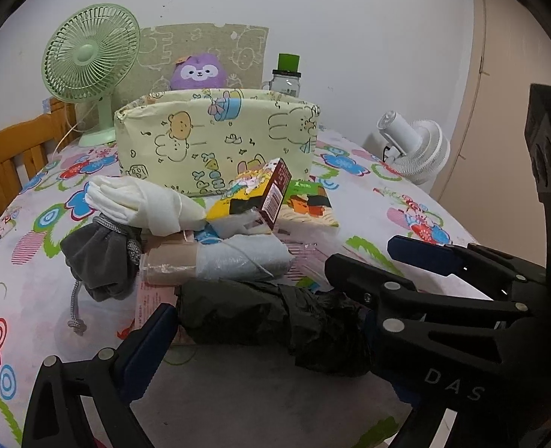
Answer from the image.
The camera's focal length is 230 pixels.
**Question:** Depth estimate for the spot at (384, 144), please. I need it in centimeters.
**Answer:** 87.7 centimeters.

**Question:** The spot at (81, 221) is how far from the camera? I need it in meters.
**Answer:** About 0.176 meters.

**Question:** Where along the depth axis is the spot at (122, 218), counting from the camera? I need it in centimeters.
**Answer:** Approximately 11.1 centimeters.

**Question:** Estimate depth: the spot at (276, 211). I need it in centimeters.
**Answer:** I'd say 16.8 centimeters.

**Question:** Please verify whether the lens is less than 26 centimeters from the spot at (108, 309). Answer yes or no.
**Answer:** Yes.

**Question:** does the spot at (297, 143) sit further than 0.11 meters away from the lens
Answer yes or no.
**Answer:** Yes.

